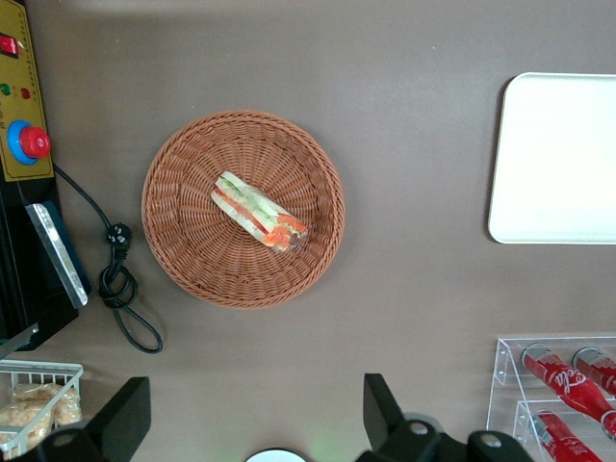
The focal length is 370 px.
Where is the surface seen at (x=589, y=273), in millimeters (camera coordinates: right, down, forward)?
(481, 65, 639)

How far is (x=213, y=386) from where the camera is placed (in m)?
0.654

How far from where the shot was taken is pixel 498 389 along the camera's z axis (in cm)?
67.7

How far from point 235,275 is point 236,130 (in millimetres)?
221

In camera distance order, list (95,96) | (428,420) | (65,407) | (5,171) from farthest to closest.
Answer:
1. (428,420)
2. (65,407)
3. (95,96)
4. (5,171)

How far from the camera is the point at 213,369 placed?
647 millimetres

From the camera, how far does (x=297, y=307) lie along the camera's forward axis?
2.071 feet

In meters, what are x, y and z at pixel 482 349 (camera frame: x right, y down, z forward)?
(0.306, 0.202, 0.660)

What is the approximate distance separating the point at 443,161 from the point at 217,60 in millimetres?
379

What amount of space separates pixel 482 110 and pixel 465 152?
68mm

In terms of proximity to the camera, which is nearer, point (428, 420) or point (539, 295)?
point (539, 295)

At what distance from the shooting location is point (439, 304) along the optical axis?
640 millimetres

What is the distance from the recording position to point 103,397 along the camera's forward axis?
0.650 meters

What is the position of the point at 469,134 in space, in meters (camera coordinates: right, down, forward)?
(0.249, -0.160, 0.585)

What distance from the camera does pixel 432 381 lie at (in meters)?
0.669

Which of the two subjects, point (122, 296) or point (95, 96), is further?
point (122, 296)

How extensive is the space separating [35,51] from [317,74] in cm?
40.9

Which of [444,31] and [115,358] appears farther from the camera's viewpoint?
[115,358]

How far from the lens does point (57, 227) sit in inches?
21.26

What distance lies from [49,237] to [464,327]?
0.655 metres

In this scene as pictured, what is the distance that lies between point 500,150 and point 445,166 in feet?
0.302

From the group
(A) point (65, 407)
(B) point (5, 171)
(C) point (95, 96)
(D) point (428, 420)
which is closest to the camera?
(B) point (5, 171)

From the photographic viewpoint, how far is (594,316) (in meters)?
0.655
